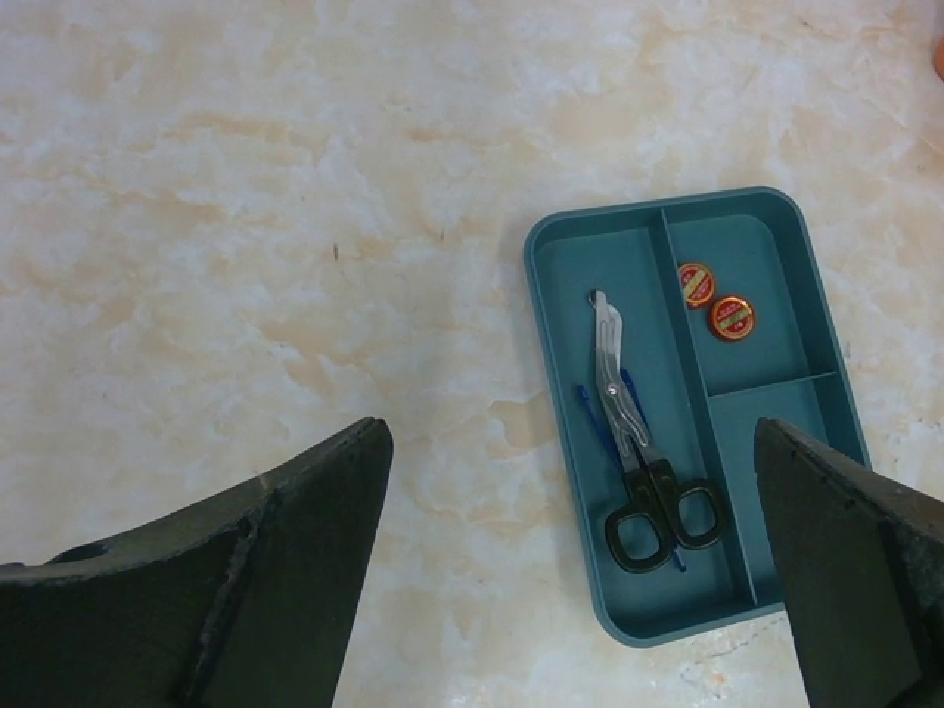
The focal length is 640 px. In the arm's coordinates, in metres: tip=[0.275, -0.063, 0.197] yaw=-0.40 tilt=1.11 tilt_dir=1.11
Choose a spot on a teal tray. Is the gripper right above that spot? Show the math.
Teal tray: pixel (717, 384)
Spot straight below the gripper: (519, 476)
Offset right in the picture: about 0.108 m
Offset up in the picture: about 0.051 m
Picture right, in the arm's axes = (cos(yaw), sin(yaw)) = (cos(-0.40), sin(-0.40)) = (0.921, -0.389)
Picture up, in the arm's axes = (-sin(yaw), cos(yaw)) = (0.389, 0.921)
Move = offset right * picture right + offset up * picture up = 0.108 * (0.921, -0.389) + 0.051 * (0.389, 0.921) = (0.119, 0.005) m
New position = tip + move = (0.275, -0.063) + (0.119, 0.005) = (0.394, -0.058) m
Length of the move = sqrt(0.119^2 + 0.005^2) = 0.119 m
Lined up (within 0.02 m)? 0.119 >= 0.02, so no
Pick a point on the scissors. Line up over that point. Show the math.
Scissors: pixel (657, 490)
Spot straight below the gripper: (519, 476)
Offset right in the picture: about 0.068 m
Offset up in the picture: about -0.007 m
Picture right, in the arm's axes = (cos(yaw), sin(yaw)) = (cos(-0.40), sin(-0.40)) = (0.921, -0.389)
Picture up, in the arm's axes = (-sin(yaw), cos(yaw)) = (0.389, 0.921)
Move = offset right * picture right + offset up * picture up = 0.068 * (0.921, -0.389) + (-0.007) * (0.389, 0.921) = (0.060, -0.033) m
New position = tip + move = (0.275, -0.063) + (0.060, -0.033) = (0.335, -0.096) m
Length of the move = sqrt(0.060^2 + (-0.033)^2) = 0.068 m
Lined up to begin with (within 0.02 m)? 0.068 >= 0.02, so no
